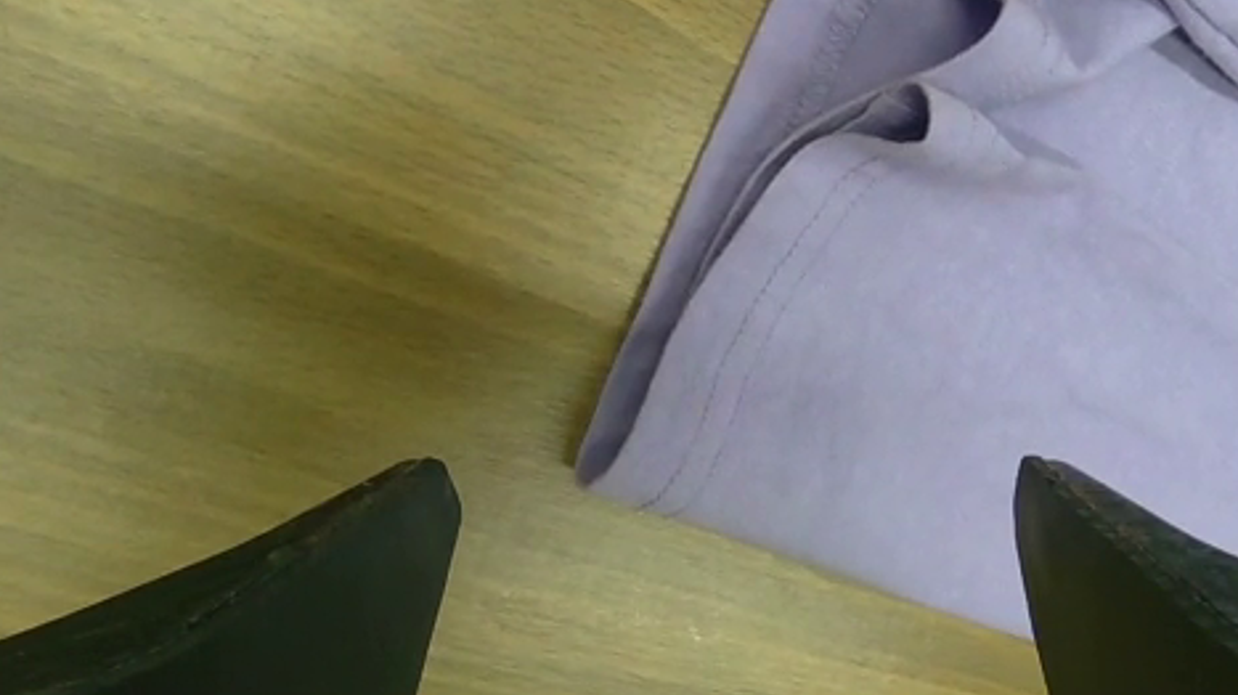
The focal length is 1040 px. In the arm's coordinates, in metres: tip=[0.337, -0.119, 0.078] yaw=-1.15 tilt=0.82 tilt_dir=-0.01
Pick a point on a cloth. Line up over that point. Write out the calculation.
Cloth: at (1165, 141)
Spot straight below the gripper: (616, 403)
Offset right in the picture ≈ 0.134 m
Offset up in the picture ≈ 0.052 m
Picture right, in the arm's axes = (cos(yaw), sin(yaw)) = (cos(-1.15), sin(-1.15)) = (0.408, -0.913)
Picture up, in the arm's axes = (-sin(yaw), cos(yaw)) = (0.913, 0.408)
Move = offset right × picture right + offset up × picture up = 0.134 × (0.408, -0.913) + 0.052 × (0.913, 0.408) = (0.102, -0.101) m
Target = tip + move = (0.337, -0.119) + (0.102, -0.101) = (0.439, -0.220) m
Length of the move = √(0.102² + (-0.101)²) = 0.144 m
Lined up before the move (within 0.02 m)? 0.144 ≥ 0.02, so no
